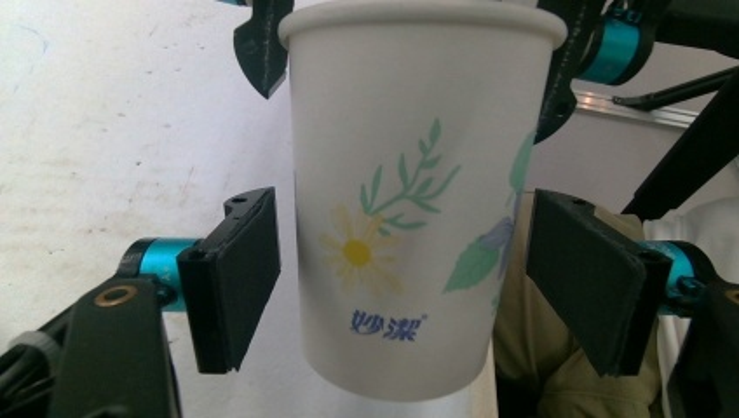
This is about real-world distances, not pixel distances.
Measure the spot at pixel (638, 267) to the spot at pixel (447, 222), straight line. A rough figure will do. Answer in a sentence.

I get 3 cm.

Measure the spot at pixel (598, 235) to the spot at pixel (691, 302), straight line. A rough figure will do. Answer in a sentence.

I get 2 cm.

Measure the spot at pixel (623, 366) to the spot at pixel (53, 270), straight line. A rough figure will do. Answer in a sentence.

I get 24 cm.

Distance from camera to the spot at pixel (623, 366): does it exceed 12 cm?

no

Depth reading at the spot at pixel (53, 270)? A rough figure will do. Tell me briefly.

19 cm, roughly.

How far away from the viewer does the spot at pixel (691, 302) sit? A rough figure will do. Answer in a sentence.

Its depth is about 7 cm.

